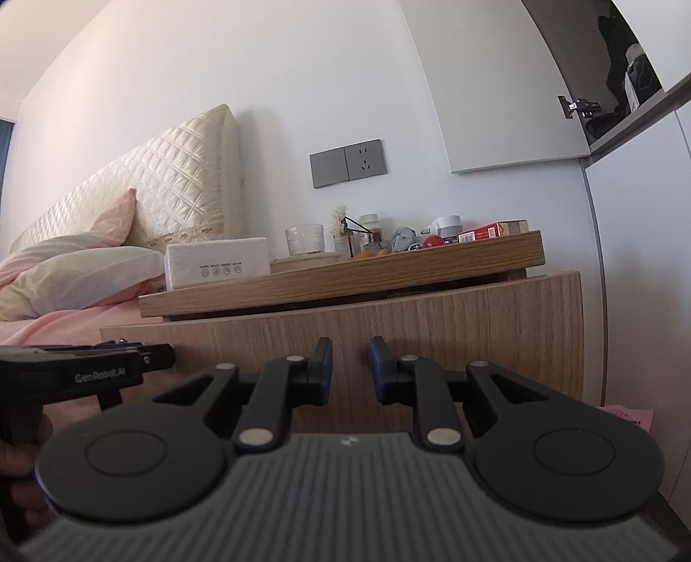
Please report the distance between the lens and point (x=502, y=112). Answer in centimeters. 59 cm
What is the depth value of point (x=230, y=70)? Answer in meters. 0.78 m
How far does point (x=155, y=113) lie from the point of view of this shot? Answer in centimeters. 85 cm
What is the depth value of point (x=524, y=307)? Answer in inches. 5 in
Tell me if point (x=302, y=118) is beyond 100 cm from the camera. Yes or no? No
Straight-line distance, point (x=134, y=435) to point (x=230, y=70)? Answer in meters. 1.01 m
